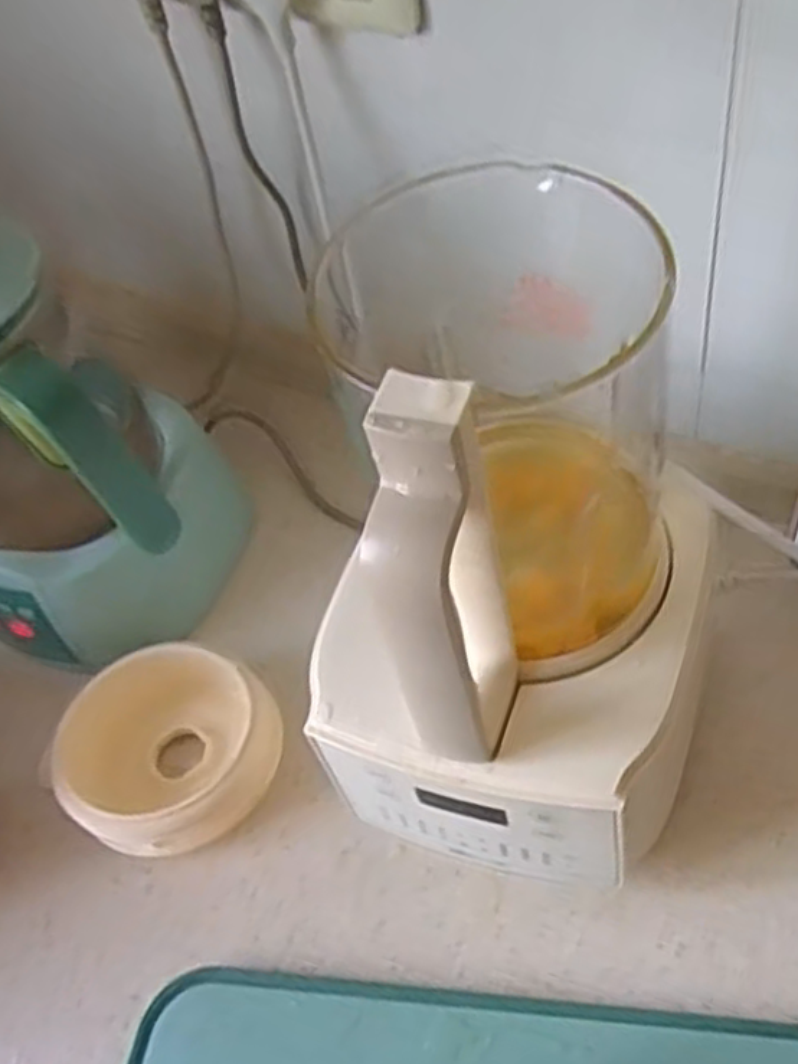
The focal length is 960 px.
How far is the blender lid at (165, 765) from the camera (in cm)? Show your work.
Endpoints: (47, 755), (283, 753)
True size ≈ 13.7 cm
Size in the image = √((283 − 47)² + (755 − 753)²) = 236 px
Distance = focal length × true size ÷ size in the image = 960 × 13.7 ÷ 236 = 55.7 cm
